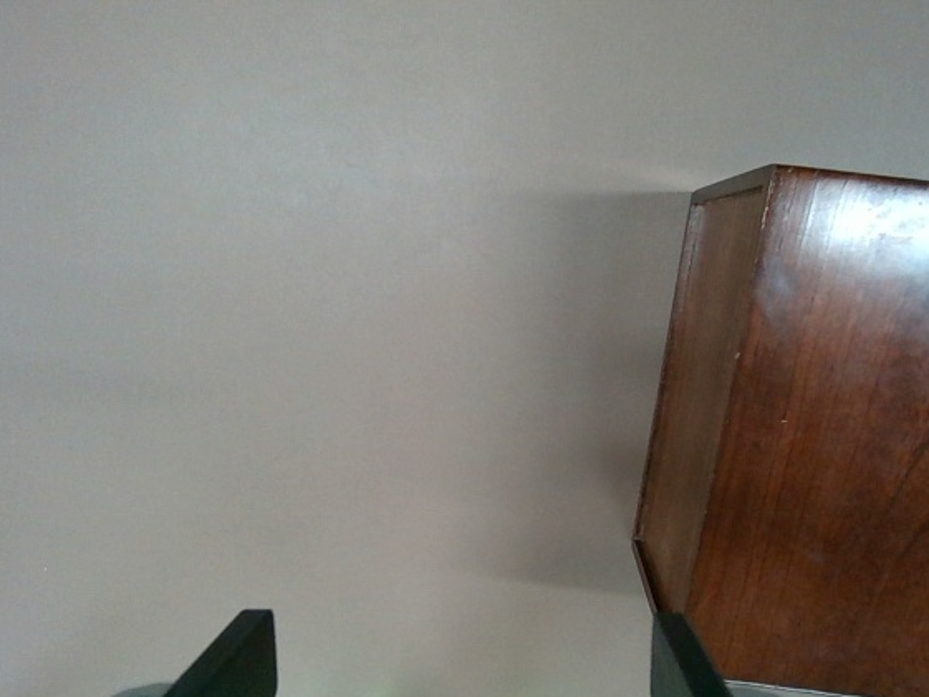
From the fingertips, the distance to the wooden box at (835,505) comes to 13.2 inches.
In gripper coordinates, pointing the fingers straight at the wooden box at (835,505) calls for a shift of 8.9 inches right and 1.0 inches down.
